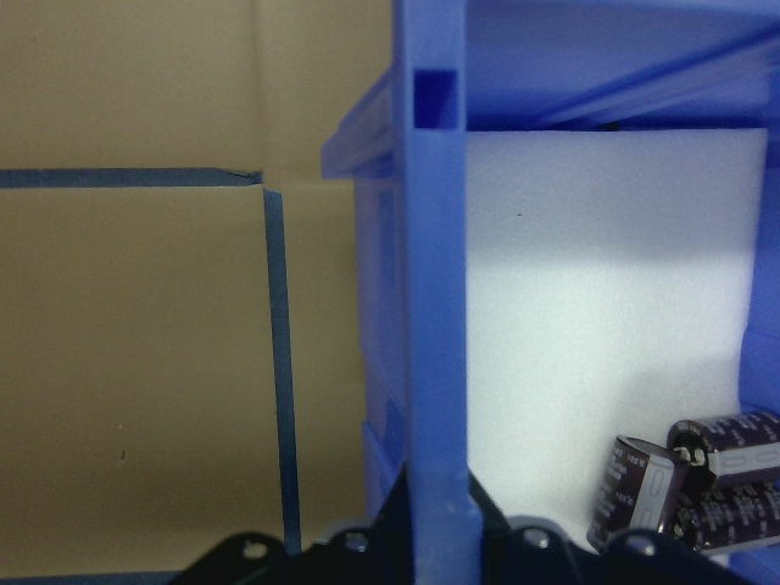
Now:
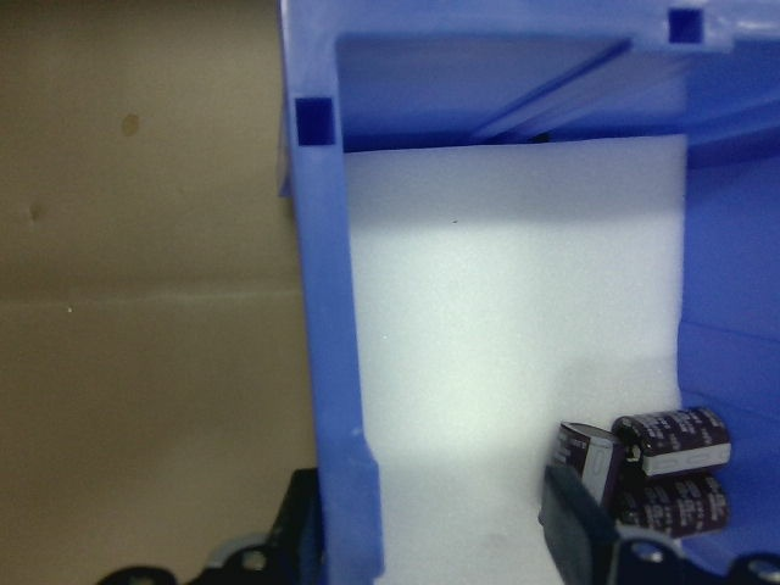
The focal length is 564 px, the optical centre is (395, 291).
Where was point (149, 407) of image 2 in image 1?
out of view
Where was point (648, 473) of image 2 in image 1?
moved
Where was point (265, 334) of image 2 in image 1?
out of view
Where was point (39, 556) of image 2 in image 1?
out of view
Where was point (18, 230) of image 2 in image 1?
out of view
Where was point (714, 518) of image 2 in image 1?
moved
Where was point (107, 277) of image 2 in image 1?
out of view
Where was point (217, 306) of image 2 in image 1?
out of view
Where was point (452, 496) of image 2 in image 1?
out of view
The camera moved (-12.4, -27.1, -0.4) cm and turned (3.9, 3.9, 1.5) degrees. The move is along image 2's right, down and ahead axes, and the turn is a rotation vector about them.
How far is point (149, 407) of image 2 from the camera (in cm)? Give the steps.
Same point in image 1: out of view, so can't triangulate
Depth by eye ≈ 26.9 cm
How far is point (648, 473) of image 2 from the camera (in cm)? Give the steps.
Same point in image 1: it moved, so can't triangulate
Depth by eye ≈ 23.7 cm
